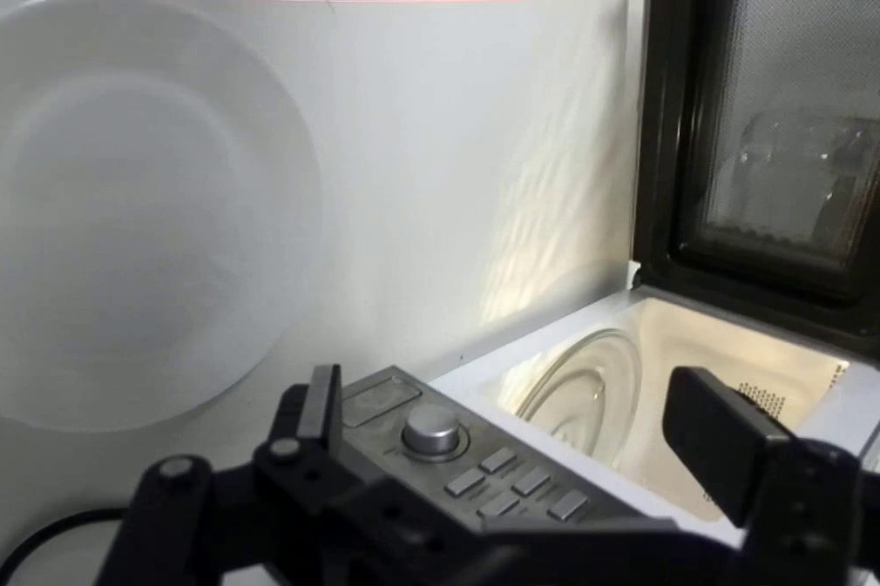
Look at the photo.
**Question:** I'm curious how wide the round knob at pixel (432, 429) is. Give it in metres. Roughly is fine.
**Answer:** 0.03 metres

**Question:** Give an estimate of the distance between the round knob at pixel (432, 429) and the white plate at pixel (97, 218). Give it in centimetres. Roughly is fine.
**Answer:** 20 centimetres

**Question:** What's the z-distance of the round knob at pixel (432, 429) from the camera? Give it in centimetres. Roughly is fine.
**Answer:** 33 centimetres

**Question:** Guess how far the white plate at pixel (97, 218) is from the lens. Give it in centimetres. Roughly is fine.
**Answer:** 26 centimetres

